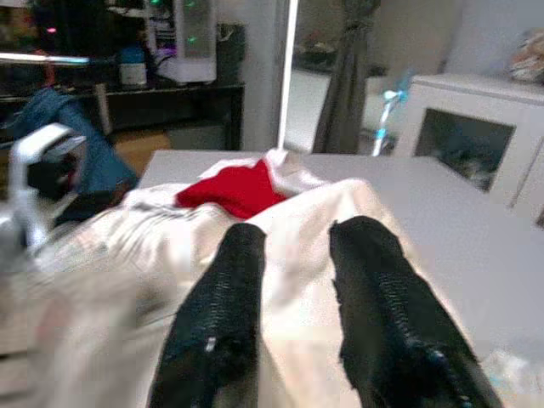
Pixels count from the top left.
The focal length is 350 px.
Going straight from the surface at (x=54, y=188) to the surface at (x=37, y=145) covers 33 mm.
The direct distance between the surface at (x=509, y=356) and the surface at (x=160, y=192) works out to 504 mm.
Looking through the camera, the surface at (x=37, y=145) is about 254 mm away.
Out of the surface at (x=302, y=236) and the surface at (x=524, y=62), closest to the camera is the surface at (x=302, y=236).
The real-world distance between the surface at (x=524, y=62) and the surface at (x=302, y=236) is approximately 1231 mm.
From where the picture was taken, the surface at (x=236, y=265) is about 77 mm away.
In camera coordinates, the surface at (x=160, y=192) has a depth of 562 mm.
